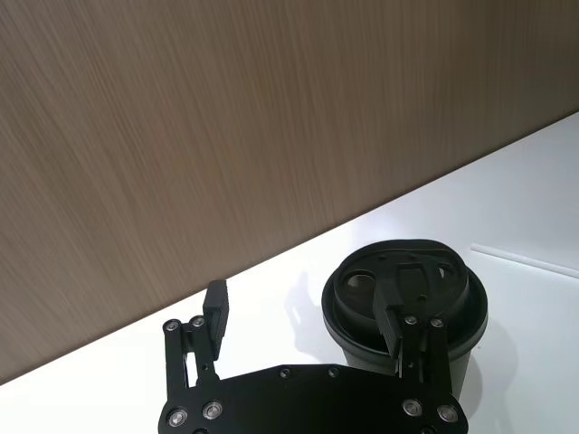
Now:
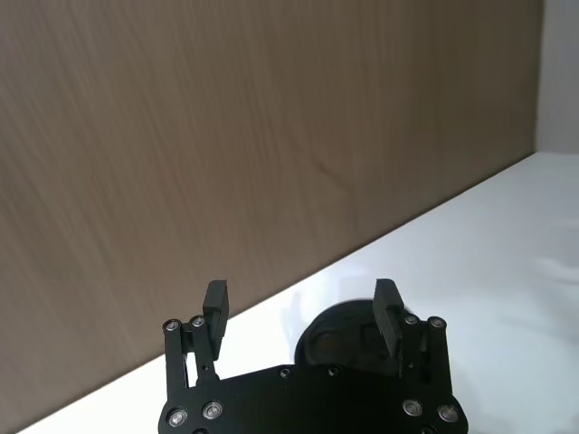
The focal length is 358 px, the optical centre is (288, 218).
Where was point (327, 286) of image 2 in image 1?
[357, 236]
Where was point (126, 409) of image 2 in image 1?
[152, 346]
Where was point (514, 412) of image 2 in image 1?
[561, 372]
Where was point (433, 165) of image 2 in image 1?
[480, 112]
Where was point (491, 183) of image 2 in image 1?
[545, 134]
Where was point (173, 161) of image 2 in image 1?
[197, 95]
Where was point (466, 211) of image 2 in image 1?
[513, 163]
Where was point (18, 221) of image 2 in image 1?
[40, 153]
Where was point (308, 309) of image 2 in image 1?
[337, 259]
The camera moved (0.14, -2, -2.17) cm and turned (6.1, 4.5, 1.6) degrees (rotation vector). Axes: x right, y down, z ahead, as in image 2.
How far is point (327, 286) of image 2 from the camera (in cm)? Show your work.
In image 1: (357, 236)
Lens distortion: small
With the camera's turn undone = (357, 236) rotated by (-6.1, -4.5, -1.6) degrees = (330, 273)
Shift in y = 273 - 286 = -13 px
Pixels from centre = 273 - 218 = 55 px
Depth = (focal length * move down - pixels from centre * move ahead) / shift = (358 * (-2) - 55 * (-2.17)) / (-13) = (-716 - (-119.35)) / (-13) = -596.65 / (-13) = 45.9 cm
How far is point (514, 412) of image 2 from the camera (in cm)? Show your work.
In image 1: (561, 372)
Lens distortion: small
With the camera's turn undone = (561, 372) rotated by (-6.1, -4.5, -1.6) degrees = (536, 402)
Shift in x = 536 - 514 = 22 px
Pixels from centre = 536 - 288 = 248 px
Depth = (focal length * move right - pixels from centre * move ahead) / shift = (358 * 0.14 - 248 * (-2.17)) / 22 = (50.12 - (-538.16)) / 22 = 588.28 / 22 = 26.7 cm
